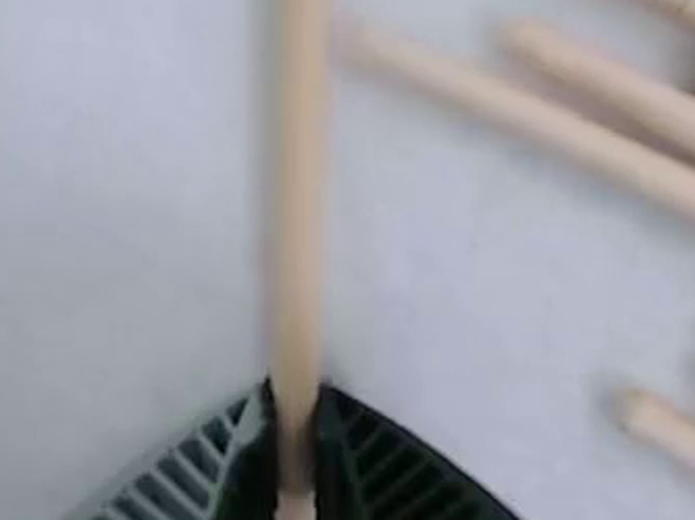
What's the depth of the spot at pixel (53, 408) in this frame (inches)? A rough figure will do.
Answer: 6 inches.
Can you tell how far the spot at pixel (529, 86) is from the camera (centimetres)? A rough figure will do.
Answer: 13 centimetres.
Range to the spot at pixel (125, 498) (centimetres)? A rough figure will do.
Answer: 10 centimetres.
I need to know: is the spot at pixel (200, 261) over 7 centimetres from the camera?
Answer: Yep.
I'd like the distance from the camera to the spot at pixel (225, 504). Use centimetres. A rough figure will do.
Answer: 11 centimetres.
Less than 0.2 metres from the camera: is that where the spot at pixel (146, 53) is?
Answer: Yep.
